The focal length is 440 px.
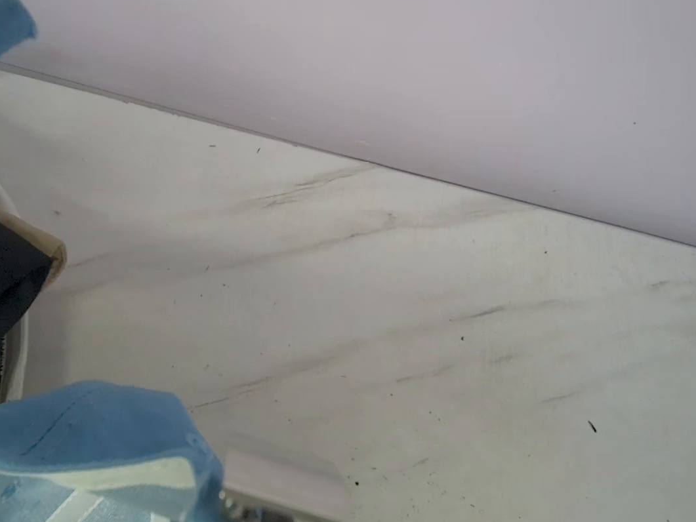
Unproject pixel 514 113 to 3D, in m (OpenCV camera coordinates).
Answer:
(0.127, -0.109, 0.396)

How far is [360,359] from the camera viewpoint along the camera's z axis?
1.093 ft

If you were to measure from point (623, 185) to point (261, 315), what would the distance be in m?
0.327

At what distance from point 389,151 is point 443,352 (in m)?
0.188

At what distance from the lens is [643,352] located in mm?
394

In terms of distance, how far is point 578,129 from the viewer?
0.401 meters

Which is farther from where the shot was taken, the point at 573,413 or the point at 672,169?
the point at 672,169

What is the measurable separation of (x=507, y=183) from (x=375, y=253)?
5.99 inches

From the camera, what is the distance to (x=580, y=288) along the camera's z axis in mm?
412

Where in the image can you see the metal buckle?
[285, 487]

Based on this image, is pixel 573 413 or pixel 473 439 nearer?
pixel 473 439

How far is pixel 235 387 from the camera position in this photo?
0.982 ft

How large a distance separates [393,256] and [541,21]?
0.585ft

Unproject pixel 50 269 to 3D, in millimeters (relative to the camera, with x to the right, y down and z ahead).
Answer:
(-180, 5, 236)

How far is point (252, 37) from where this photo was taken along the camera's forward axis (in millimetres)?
369

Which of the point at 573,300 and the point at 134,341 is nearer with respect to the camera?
the point at 134,341

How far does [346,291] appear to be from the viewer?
35.9 cm

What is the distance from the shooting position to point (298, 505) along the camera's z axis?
0.072m
